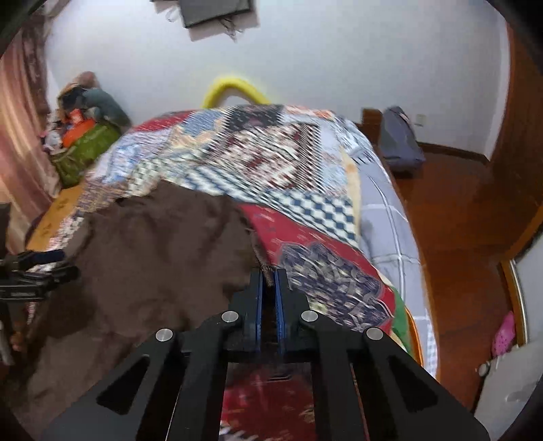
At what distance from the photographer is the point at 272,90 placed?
1.086m

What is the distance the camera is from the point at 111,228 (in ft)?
0.807

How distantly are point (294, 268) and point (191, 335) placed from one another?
107 millimetres

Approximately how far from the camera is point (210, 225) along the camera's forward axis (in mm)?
198

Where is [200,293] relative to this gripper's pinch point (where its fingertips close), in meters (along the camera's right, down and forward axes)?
(-0.054, 0.019, 0.030)

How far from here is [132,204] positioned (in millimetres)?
268

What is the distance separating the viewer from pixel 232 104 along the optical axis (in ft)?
3.833

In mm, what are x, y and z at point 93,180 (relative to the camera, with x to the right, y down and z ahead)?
(-563, -147, 505)

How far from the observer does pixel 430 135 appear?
109.0 cm

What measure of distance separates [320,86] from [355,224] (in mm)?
1144

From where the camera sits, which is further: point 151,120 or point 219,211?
point 151,120

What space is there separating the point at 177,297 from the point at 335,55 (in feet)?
4.343

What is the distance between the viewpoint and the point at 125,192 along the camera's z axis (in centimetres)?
41.5

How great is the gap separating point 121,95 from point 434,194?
2234mm

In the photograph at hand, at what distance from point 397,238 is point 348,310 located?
0.603 feet

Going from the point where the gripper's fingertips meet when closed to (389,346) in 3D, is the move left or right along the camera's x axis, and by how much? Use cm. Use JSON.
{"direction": "right", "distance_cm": 4.2}

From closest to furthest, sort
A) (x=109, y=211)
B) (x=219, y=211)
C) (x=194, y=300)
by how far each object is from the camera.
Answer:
(x=194, y=300)
(x=219, y=211)
(x=109, y=211)

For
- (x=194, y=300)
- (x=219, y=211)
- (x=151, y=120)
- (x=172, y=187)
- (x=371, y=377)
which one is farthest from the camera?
(x=151, y=120)

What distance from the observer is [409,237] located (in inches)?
10.57

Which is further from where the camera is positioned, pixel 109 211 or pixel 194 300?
pixel 109 211

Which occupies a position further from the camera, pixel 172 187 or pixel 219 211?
pixel 172 187

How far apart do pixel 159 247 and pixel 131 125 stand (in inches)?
65.11

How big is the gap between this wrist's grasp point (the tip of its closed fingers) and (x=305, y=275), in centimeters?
3.8

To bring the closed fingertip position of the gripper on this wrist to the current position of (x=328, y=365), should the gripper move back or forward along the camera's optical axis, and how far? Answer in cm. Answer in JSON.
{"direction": "back", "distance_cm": 7.7}

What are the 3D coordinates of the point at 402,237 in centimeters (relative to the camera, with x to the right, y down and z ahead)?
(20.3, 1.7, 26.2)

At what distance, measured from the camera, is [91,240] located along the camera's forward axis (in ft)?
0.793

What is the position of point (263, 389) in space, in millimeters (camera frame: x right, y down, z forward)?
(-1, 109, 108)
